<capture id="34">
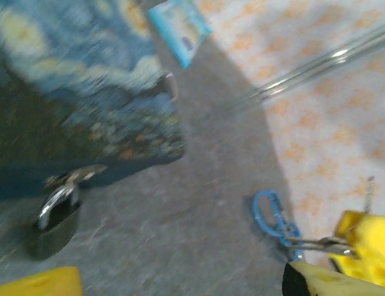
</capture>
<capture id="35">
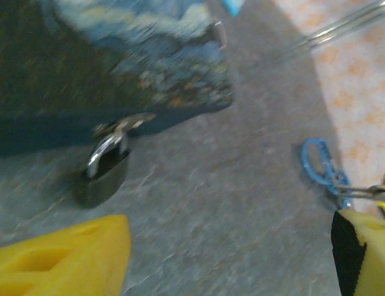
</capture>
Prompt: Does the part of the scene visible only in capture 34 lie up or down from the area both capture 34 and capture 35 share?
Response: up

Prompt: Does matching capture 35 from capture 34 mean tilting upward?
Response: no

